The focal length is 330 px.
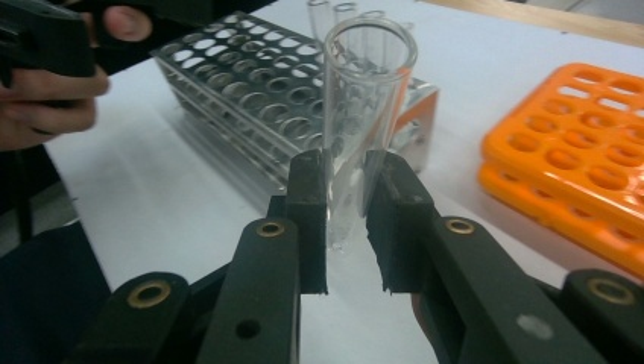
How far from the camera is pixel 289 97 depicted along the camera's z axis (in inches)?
8.79

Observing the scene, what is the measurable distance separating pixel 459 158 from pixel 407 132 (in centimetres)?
7.2

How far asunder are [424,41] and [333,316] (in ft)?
1.110

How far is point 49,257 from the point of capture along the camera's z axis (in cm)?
30.5

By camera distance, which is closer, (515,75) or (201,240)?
(201,240)

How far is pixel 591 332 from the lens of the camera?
0.178 ft

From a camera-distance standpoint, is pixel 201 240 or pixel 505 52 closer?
pixel 201 240

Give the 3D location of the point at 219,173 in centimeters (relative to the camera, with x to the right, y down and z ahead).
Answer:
(-9.0, -0.7, 29.0)

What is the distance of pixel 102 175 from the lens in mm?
310

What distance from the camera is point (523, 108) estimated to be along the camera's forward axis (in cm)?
22.1

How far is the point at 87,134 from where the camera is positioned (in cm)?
35.9

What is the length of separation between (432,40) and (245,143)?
0.917 feet

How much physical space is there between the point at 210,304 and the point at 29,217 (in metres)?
1.502

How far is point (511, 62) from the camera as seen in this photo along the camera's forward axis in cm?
34.1

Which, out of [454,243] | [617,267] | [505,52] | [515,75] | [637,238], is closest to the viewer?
[454,243]

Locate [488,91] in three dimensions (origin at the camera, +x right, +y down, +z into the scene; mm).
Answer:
(160, -86, 315)

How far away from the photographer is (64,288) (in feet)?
0.909
